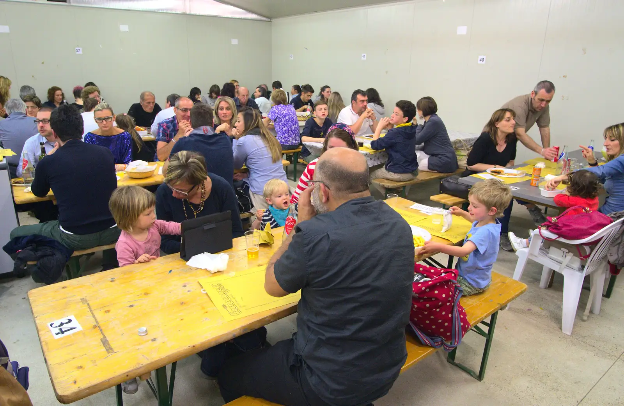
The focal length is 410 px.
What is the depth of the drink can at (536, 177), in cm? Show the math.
Edges: (537, 167), (534, 186)
True size ≈ 19.3 cm
Size in the image = √((537 - 534)² + (186 - 167)²) = 19 px
Depth = focal length · true size / size in the image = 410 · 19.3 / 19 = 416.5 cm
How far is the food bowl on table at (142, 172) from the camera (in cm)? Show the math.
Edges: (125, 170), (156, 167)
True size ≈ 29.3 cm
Size in the image = √((156 - 125)² + (170 - 167)²) = 31 px
Depth = focal length · true size / size in the image = 410 · 29.3 / 31 = 387.5 cm
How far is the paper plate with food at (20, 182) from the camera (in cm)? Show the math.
Edges: (10, 180), (32, 181)
True size ≈ 19.8 cm
Size in the image = √((32 - 10)² + (181 - 180)²) = 22 px
Depth = focal length · true size / size in the image = 410 · 19.8 / 22 = 369.0 cm
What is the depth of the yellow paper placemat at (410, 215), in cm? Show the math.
Edges: (391, 207), (426, 218)
True size ≈ 26.1 cm
Size in the image = √((426 - 391)² + (218 - 207)²) = 37 px
Depth = focal length · true size / size in the image = 410 · 26.1 / 37 = 289.2 cm
